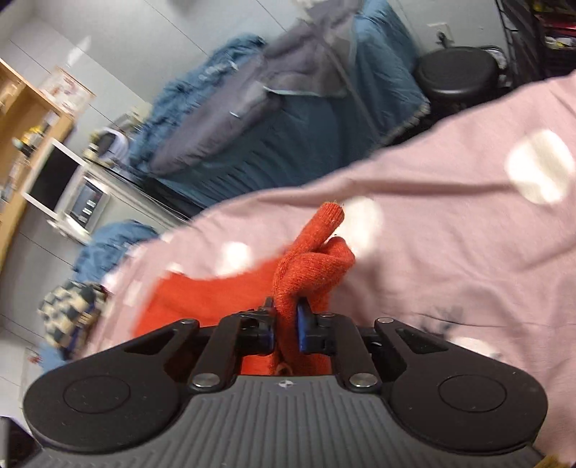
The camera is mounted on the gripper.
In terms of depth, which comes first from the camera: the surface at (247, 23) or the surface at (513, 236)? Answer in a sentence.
When the surface at (247, 23) and the surface at (513, 236) are compared by distance to the camera, the closer is the surface at (513, 236).

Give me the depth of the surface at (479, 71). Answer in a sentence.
The distance from the camera to the surface at (479, 71) is 52.9 centimeters.

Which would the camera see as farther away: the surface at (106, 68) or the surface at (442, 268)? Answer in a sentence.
Between the surface at (442, 268) and the surface at (106, 68), the one that lies farther from the camera is the surface at (106, 68).

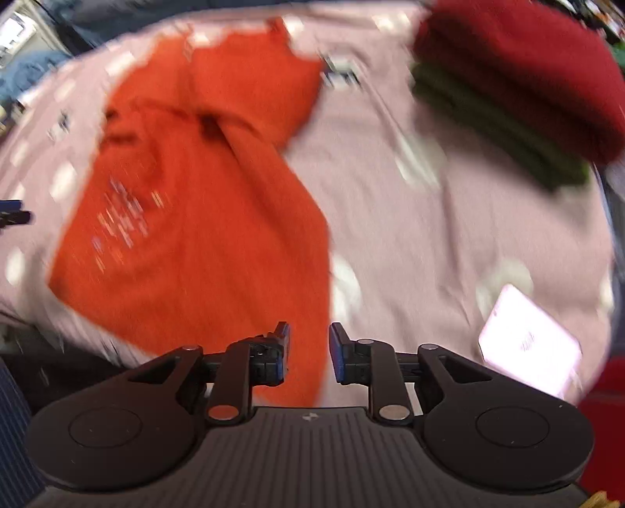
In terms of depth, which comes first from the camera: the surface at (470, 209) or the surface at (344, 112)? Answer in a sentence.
When the surface at (470, 209) and the surface at (344, 112) are compared by distance to the camera, the closer is the surface at (470, 209).

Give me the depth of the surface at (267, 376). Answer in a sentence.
The distance from the camera to the surface at (267, 376) is 8.8 centimeters.

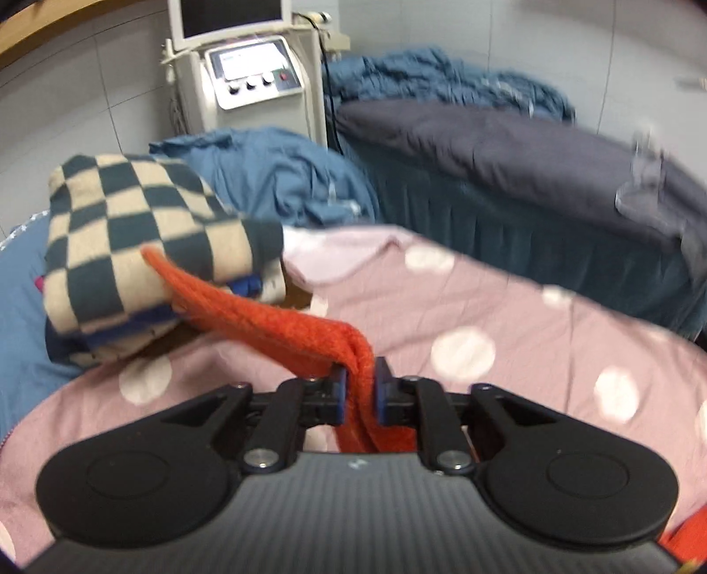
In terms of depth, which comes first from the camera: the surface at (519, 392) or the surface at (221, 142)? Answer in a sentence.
When the surface at (519, 392) and the surface at (221, 142) are compared by distance to the camera, the closer is the surface at (519, 392).

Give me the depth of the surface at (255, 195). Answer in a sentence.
The distance from the camera to the surface at (255, 195) is 46.0 centimeters.

